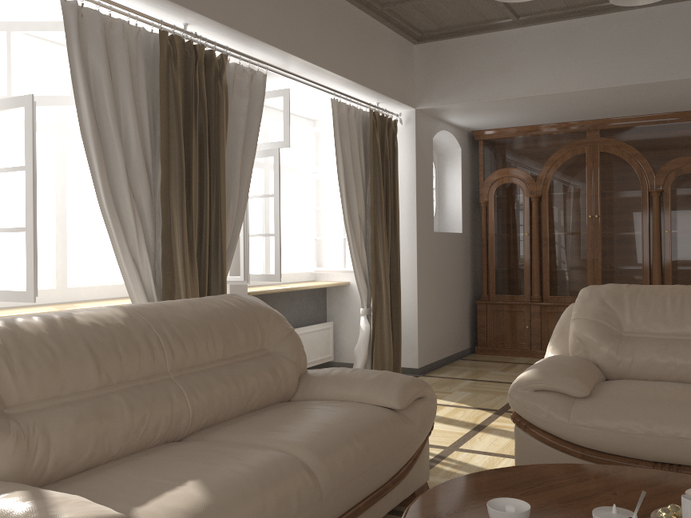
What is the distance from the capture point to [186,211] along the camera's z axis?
3612 mm

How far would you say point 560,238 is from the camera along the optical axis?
697 centimetres

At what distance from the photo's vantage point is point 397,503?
2.82 meters

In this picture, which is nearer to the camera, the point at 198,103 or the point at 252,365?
the point at 252,365

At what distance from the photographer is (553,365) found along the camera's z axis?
3254mm

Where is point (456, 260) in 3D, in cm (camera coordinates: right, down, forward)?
(110, 1, 703)

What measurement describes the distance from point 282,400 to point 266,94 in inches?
105

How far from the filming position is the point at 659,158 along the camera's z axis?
6545 mm

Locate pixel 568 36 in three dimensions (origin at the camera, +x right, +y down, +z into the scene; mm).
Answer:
(1726, -1727, 5503)

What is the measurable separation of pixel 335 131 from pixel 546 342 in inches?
128

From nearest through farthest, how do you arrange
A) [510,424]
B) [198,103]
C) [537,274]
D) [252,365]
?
[252,365] → [198,103] → [510,424] → [537,274]

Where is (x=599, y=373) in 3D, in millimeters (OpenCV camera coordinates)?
(1217, 551, 3438)

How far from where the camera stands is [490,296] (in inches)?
287

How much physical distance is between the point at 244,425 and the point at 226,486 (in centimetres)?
63

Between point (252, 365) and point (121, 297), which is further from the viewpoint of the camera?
point (121, 297)

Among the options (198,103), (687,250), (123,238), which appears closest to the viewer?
(123,238)

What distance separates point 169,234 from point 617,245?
15.4ft

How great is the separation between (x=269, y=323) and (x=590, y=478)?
1473 mm

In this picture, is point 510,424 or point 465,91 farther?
point 465,91

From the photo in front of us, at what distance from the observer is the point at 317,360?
6.16m

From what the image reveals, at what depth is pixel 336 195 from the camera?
21.3ft

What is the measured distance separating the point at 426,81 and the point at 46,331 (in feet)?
14.9

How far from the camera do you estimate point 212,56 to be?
3825 millimetres
